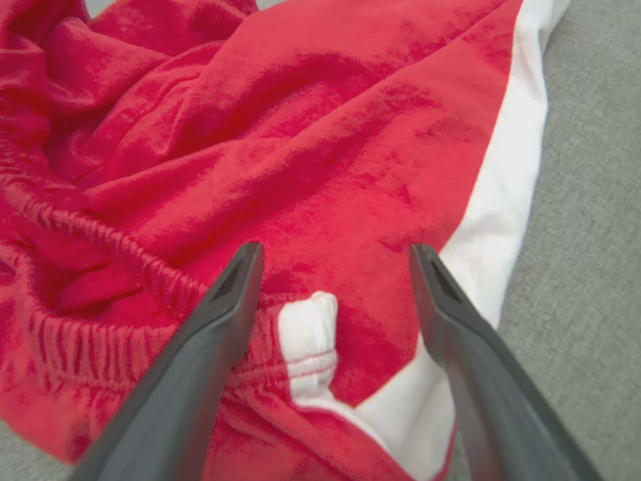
In the actual world, the spot at pixel <476, 59> is how far from the spot at pixel <360, 163>?
[1] 5.3 inches
[2] 2.8 inches
[3] 1.5 inches
Answer:
2
How far is the spot at pixel <595, 253> from where the picture was taken?
[1] 0.9 inches
[2] 1.6 inches
[3] 5.0 inches
[4] 2.8 inches
Answer:
3
What is the true 3D distance from the spot at pixel <340, 4> to the spot at pixel <58, 99>?
[1] 1.7 inches
[2] 2.9 inches
[3] 4.9 inches
Answer:
3
What is the distance between the camera and the spot at pixel <490, 384>?
[1] 5.6 inches
[2] 11.9 inches
[3] 2.7 inches
[4] 1.3 inches
Answer:
3
The spot at pixel <246, 263> is how far from the camera?
[1] 1.8 inches
[2] 2.6 inches
[3] 1.3 inches
[4] 3.7 inches
Answer:
4
whats closer to the camera the spot at pixel <340, 4> or the spot at pixel <360, 163>
[1] the spot at pixel <340, 4>
[2] the spot at pixel <360, 163>
Answer:
2
How far does the camera sit from the spot at pixel <58, 99>?
[1] 1.2 inches
[2] 11.7 inches
[3] 2.6 inches
[4] 5.5 inches
Answer:
4
Range to the spot at pixel <476, 59>?
[1] 5.9 inches
[2] 8.6 inches
Answer:
1
